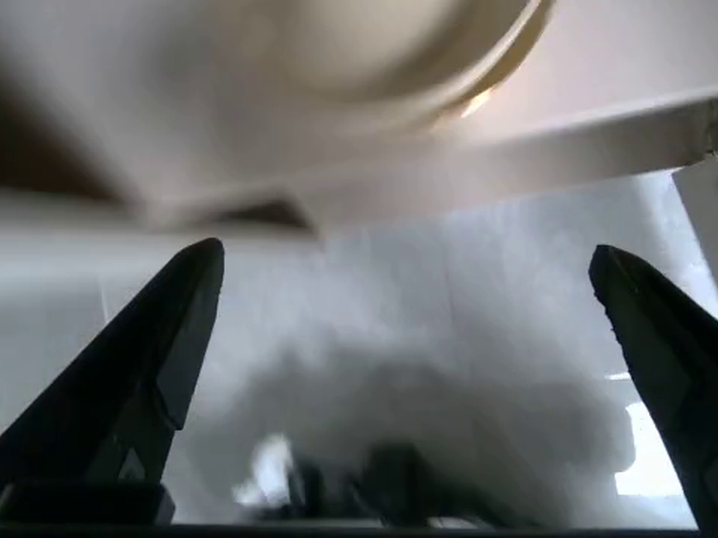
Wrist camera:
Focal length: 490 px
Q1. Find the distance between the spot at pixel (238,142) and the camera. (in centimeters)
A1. 28.8 centimeters

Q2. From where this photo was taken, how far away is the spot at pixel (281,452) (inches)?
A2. 28.8 inches

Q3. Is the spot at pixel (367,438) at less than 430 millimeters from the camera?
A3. No

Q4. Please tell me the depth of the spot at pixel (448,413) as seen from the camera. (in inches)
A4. 26.0 inches

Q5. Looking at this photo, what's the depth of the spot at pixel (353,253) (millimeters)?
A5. 681 millimeters

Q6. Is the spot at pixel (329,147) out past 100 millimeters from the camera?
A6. Yes

